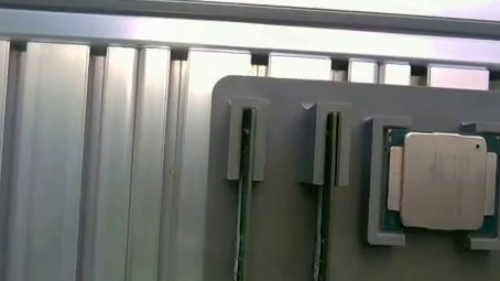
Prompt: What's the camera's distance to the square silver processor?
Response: It's 193mm away.

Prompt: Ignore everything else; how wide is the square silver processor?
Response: I'd put it at 44mm.

